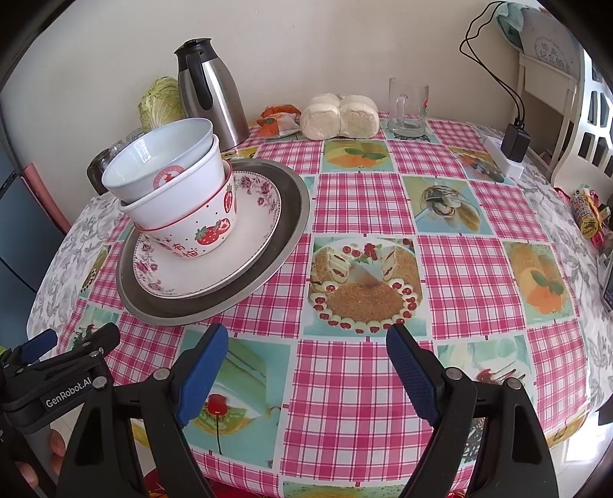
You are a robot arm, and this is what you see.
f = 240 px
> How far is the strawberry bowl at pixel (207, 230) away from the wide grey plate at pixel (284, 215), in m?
0.072
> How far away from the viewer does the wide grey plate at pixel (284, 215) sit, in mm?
217
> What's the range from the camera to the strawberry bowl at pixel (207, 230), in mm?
196
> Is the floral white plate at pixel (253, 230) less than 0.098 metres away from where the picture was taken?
no
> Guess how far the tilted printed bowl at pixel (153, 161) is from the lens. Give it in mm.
195
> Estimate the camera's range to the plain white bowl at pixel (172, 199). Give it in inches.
6.1
